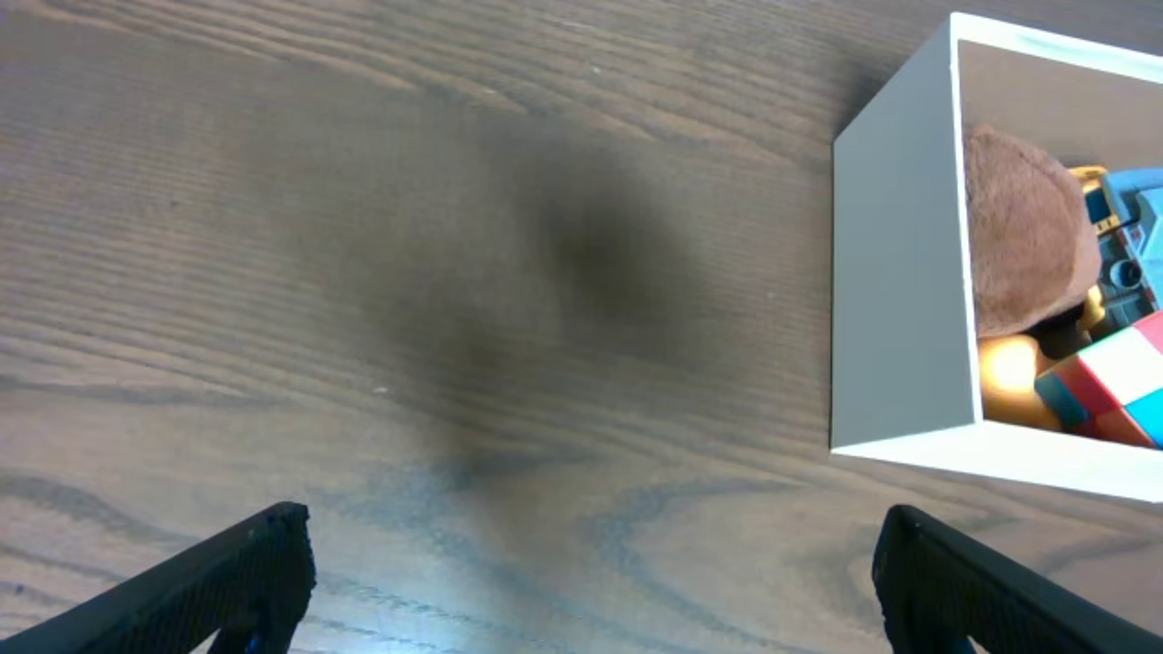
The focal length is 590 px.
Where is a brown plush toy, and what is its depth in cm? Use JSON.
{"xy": [1036, 257], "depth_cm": 25.4}
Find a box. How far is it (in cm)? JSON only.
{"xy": [1067, 91], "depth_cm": 28.6}
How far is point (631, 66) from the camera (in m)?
0.35
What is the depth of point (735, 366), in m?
0.31
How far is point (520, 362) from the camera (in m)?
0.29
